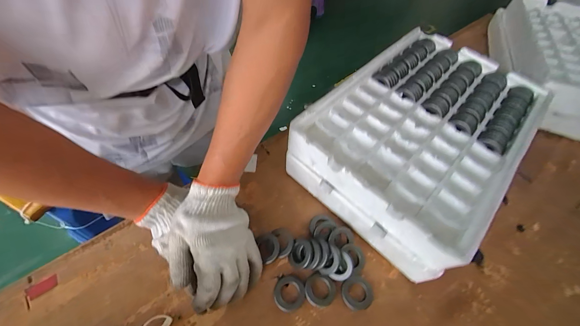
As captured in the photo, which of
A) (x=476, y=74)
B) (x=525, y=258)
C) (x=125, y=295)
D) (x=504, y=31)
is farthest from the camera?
(x=504, y=31)

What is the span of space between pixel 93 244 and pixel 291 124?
0.359 metres

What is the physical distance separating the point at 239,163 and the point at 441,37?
546mm

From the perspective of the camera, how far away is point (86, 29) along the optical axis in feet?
0.717

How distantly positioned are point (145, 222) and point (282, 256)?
0.656 feet

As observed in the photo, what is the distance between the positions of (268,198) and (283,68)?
240mm

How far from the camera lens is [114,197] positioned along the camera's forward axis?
287mm

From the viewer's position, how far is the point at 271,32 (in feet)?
0.804

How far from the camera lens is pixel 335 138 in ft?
1.293

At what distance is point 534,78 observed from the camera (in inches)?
20.45

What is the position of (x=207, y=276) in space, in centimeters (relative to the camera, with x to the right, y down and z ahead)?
(-9.7, 13.4, 28.8)

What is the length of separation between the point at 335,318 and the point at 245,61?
352 millimetres

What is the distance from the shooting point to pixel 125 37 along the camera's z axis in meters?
0.241

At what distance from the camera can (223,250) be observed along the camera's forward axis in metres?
0.302

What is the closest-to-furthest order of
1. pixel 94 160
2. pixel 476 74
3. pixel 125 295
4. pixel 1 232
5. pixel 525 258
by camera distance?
pixel 94 160, pixel 125 295, pixel 525 258, pixel 476 74, pixel 1 232

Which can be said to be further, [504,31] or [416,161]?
[504,31]

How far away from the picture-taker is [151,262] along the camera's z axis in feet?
1.215

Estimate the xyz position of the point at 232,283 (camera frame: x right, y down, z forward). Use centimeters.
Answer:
(-7.2, 15.2, 30.7)

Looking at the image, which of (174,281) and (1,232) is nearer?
(174,281)

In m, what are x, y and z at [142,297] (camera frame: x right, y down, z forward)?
(-0.208, 0.189, 0.345)

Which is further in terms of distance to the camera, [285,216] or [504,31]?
[504,31]

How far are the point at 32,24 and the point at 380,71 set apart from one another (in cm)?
48.1

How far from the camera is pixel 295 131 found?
368 millimetres
